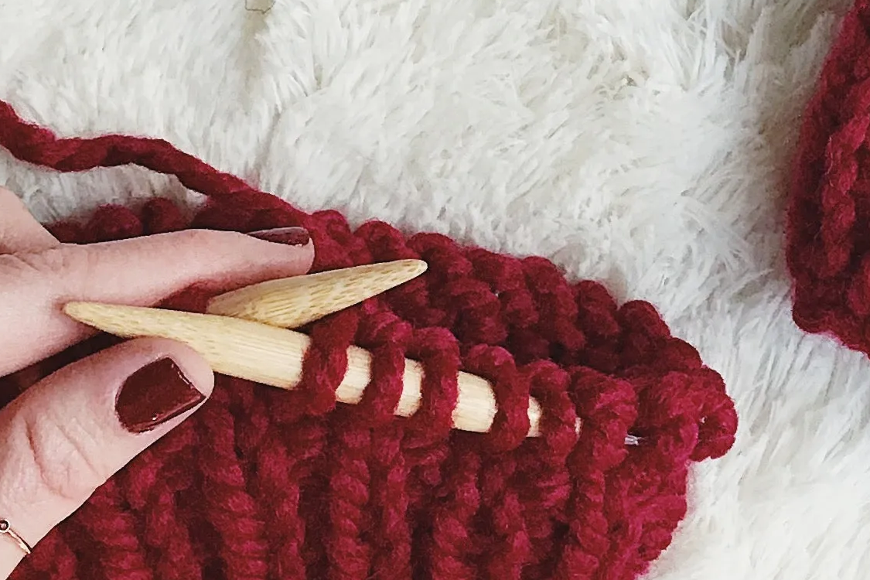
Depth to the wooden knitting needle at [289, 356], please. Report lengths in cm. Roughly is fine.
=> 54 centimetres
